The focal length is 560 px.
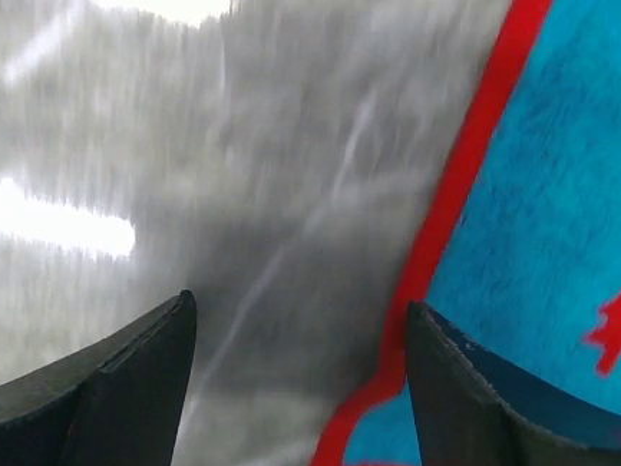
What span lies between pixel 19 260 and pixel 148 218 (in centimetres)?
3.5

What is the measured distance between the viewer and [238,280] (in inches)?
6.01

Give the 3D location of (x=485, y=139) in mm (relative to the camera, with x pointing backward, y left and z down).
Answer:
(-146, -46, -24)

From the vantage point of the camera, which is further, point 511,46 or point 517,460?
point 511,46

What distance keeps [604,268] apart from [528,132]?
4.8 cm

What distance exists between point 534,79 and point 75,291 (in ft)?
0.432

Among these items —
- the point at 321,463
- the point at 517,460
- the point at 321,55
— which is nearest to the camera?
the point at 517,460

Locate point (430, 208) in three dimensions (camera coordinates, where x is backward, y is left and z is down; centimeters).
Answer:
(-15.1, -3.2, -0.7)

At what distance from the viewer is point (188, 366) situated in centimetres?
14.5

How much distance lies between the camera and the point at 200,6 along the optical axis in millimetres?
132

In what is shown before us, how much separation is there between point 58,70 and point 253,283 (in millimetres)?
71

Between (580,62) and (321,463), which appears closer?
(580,62)

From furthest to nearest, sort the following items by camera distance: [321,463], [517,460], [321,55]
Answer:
[321,463] > [321,55] > [517,460]

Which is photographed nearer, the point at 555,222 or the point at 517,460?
the point at 517,460

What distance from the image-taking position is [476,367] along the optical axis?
9.6 centimetres

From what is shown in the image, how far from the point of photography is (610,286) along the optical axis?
0.162 m

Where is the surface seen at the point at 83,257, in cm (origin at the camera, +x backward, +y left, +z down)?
(-14.7, 5.9, 0.6)

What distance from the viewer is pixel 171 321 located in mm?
128

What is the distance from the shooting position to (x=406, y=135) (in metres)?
0.145

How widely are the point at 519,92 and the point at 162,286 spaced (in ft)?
0.349

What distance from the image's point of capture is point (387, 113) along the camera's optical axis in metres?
0.143

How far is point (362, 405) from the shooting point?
167 mm

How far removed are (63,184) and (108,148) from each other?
15 mm
